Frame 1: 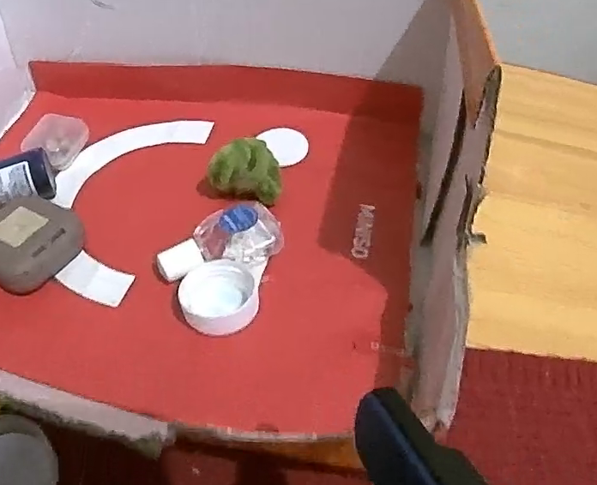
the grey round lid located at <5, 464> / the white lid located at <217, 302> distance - 10.7 centimetres.
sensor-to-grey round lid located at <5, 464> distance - 16.3 centimetres.
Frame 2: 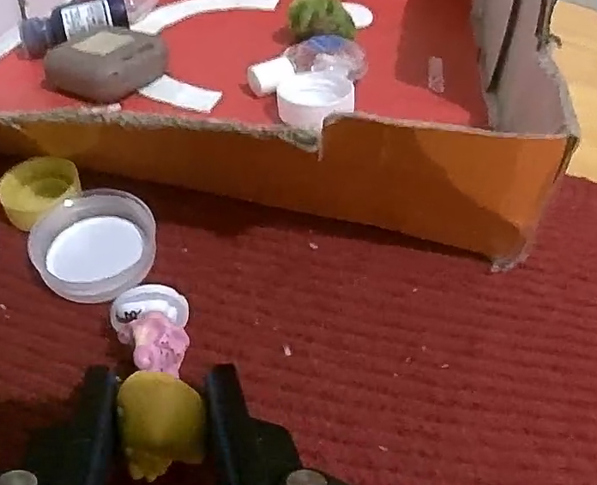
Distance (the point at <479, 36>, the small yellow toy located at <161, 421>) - 27.3 centimetres.
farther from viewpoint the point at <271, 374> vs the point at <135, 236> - The point at <135, 236>.
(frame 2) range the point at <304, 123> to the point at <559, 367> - 12.9 centimetres.
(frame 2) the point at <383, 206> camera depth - 16.7 centimetres.
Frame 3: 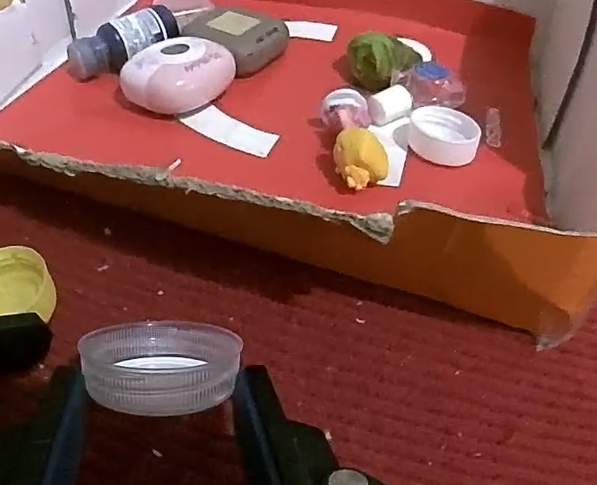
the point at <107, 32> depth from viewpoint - 24.3 centimetres.
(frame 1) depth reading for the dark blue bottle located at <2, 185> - 23.8 centimetres.
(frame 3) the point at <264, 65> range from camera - 27.0 centimetres.
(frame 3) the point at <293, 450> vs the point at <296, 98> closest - The point at <293, 450>.
